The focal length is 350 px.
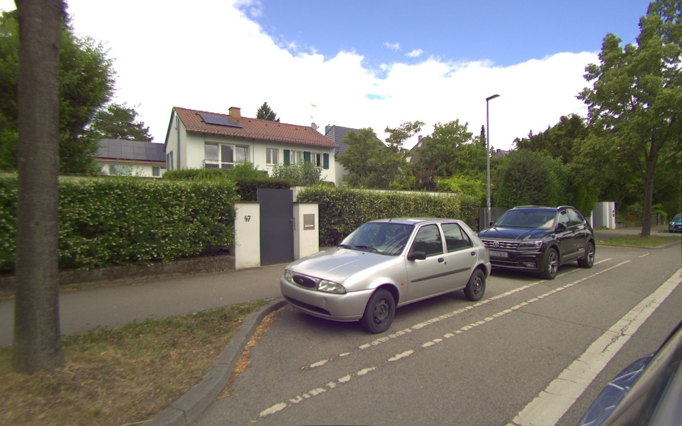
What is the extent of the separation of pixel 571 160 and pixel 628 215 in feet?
36.7

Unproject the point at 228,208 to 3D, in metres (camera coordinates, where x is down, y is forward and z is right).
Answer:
(0.00, 7.50, -2.30)

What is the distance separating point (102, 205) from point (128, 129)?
62115 millimetres

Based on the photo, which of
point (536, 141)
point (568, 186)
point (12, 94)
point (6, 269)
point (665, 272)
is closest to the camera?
point (6, 269)

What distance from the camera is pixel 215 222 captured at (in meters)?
7.94

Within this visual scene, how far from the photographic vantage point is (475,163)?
42.1 metres

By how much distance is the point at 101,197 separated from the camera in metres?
6.04

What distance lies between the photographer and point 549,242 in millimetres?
7720

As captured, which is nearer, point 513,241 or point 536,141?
point 513,241

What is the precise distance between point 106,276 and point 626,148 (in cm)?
2133

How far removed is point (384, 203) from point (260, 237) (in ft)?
13.9

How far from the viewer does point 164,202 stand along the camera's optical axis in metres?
6.74

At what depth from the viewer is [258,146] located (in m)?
24.4

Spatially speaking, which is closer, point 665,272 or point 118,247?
point 118,247

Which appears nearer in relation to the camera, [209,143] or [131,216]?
[131,216]

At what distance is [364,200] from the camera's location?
1016 centimetres

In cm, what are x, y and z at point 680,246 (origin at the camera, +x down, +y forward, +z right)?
(154, 1501, 1463)

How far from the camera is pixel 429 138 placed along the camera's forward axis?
44395 mm

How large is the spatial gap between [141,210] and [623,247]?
17.6 metres

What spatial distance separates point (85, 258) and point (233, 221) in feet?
8.99

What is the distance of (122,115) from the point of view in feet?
32.1

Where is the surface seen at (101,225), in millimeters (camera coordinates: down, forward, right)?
(279, 6027, -4018)

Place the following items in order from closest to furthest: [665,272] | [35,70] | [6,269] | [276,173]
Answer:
[35,70]
[6,269]
[665,272]
[276,173]
